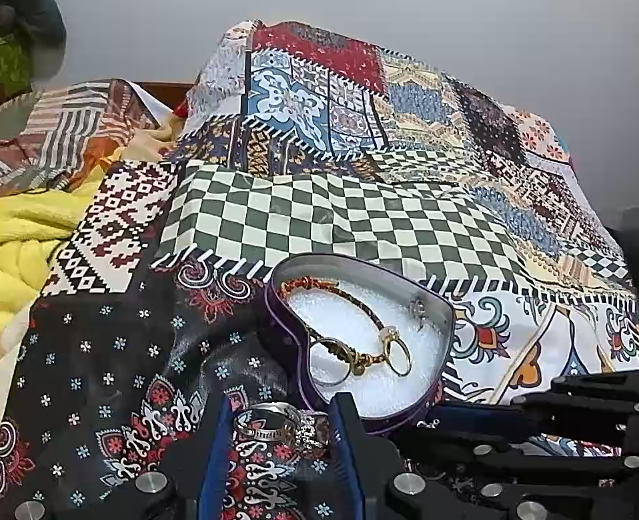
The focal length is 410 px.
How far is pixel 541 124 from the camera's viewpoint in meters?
0.779

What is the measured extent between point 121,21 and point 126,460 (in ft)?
5.036

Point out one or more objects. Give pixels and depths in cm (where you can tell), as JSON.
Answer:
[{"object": "silver ring", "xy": [265, 425]}, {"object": "dark floral bedspread", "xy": [121, 380], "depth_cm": 17.4}]

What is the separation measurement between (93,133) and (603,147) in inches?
78.66

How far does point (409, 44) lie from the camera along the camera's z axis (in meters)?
1.321

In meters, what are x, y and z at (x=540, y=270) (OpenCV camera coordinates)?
(0.177, 0.004, 0.294)

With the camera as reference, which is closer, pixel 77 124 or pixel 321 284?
pixel 321 284

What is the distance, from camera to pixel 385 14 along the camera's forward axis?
1247 mm

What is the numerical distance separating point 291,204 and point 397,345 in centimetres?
12.6

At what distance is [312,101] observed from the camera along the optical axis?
0.558 metres

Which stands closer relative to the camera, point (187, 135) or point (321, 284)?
point (321, 284)

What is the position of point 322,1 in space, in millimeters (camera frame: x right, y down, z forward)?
(30, -894, 1216)

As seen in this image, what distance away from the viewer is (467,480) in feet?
0.446

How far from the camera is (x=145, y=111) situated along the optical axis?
2.611ft

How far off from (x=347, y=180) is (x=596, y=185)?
1.946 metres

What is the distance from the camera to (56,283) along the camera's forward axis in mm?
210

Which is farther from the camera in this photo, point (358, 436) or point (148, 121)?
point (148, 121)

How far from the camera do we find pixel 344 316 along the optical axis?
0.674ft
